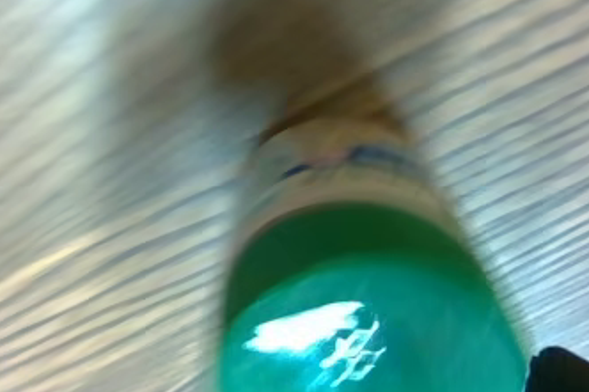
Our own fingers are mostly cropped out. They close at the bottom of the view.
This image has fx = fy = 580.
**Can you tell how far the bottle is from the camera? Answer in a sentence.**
From the look of it, the bottle is 4.3 inches from the camera.

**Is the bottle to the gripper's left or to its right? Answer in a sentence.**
Aligning the TCP with the bottle requires a shift to the right.

